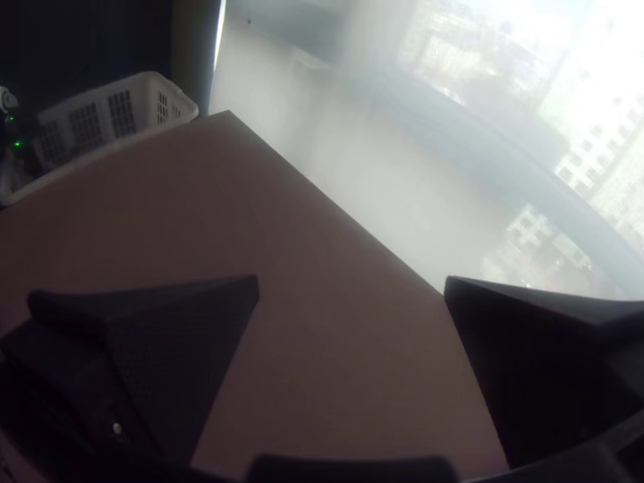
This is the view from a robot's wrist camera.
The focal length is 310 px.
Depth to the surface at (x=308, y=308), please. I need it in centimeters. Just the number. 43
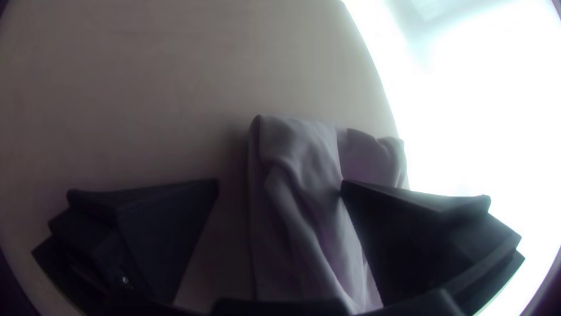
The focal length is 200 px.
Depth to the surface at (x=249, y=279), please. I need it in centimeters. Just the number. 9
